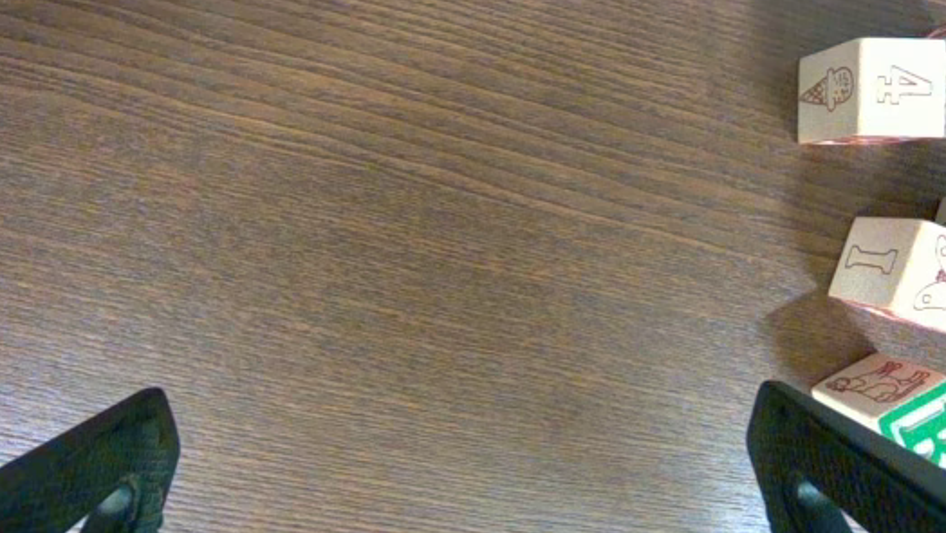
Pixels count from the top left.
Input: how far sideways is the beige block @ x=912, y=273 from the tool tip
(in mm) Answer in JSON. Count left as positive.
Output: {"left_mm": -139}
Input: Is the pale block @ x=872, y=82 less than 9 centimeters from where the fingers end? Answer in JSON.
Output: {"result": false}
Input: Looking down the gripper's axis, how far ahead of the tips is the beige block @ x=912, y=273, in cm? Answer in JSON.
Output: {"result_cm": 8.3}
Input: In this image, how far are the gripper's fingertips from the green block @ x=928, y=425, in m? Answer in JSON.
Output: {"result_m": 0.172}
